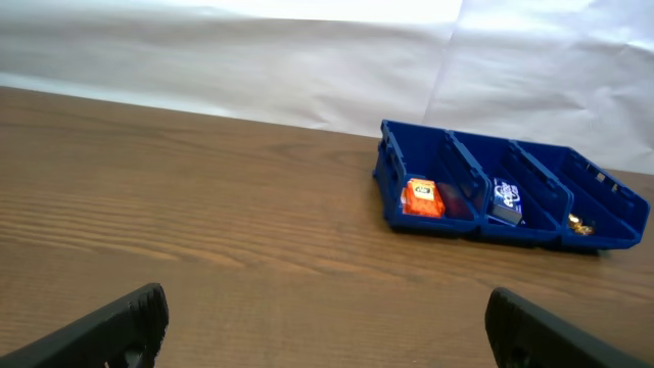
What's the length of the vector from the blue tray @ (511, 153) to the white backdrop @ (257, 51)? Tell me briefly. Best guess: 43.6 centimetres.
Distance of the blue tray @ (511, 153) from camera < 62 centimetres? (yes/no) yes
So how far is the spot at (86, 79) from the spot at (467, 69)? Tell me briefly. My estimate is 66.6 centimetres.
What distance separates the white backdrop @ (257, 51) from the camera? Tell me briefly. Estimated at 55.5 centimetres.
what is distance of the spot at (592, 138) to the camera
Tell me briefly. 65.9 centimetres from the camera.
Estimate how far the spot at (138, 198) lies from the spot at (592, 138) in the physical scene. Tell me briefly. Around 81.4 centimetres.
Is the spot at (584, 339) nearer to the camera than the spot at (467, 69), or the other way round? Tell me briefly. Going with the spot at (584, 339).
